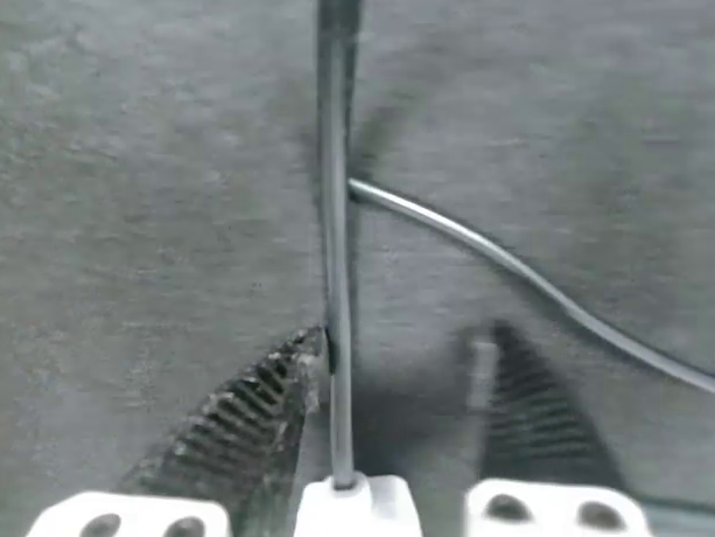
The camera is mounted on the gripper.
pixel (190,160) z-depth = 100 mm
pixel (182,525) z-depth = 75 mm
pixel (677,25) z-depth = 80 mm
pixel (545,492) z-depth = 78 mm
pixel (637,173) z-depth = 92 mm
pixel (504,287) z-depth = 107 mm
